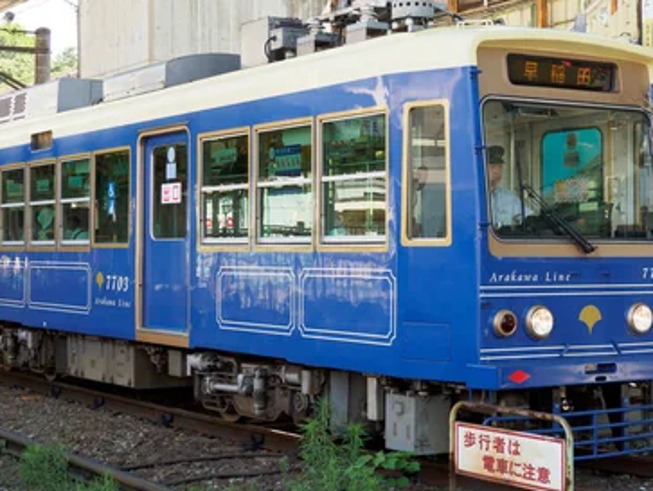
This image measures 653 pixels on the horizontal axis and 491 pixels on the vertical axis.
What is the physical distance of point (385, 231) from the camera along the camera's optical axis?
8.60 meters

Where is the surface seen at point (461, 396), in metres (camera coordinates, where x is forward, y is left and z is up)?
(8.51, -0.93, -1.05)

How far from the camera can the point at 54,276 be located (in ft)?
45.2

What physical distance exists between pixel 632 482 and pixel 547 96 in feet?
9.39

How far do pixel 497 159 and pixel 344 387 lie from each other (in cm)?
231

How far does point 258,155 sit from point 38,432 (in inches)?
145

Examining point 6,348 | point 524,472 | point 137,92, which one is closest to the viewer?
point 524,472

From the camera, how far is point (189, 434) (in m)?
11.4

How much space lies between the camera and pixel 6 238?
49.4 feet

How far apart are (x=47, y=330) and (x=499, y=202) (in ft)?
25.5

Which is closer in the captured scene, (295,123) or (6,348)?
(295,123)

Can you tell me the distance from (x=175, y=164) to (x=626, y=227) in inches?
171

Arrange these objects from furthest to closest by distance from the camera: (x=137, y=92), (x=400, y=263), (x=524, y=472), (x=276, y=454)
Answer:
(x=137, y=92), (x=276, y=454), (x=400, y=263), (x=524, y=472)

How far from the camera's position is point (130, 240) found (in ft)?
39.3

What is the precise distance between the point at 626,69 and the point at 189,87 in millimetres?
4089

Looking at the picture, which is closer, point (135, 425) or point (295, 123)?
point (295, 123)

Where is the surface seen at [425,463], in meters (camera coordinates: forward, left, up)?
(9.29, -0.75, -1.64)

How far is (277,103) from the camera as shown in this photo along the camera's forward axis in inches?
384

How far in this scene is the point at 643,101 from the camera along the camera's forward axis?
29.4 feet

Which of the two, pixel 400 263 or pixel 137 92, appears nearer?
pixel 400 263

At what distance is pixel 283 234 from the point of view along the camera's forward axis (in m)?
9.72

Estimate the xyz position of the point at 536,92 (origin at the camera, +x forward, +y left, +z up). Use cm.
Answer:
(844, -145, 106)

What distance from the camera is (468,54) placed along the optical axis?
26.6 ft
